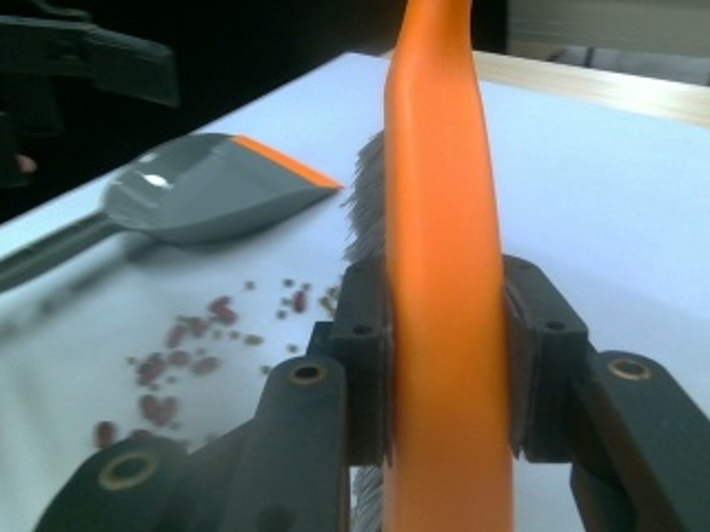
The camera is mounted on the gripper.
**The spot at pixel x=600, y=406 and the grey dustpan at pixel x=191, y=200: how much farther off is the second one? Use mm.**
roughly 363 millimetres

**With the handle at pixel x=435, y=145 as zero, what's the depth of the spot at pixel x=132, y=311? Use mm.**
roughly 245 millimetres

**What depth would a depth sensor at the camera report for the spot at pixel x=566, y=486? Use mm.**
roughly 177 millimetres

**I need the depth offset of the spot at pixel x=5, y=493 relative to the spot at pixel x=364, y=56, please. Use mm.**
roughly -340 millimetres

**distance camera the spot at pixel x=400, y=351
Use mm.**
roughly 83 millimetres

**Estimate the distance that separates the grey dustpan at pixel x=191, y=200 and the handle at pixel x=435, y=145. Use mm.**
roughly 370 millimetres

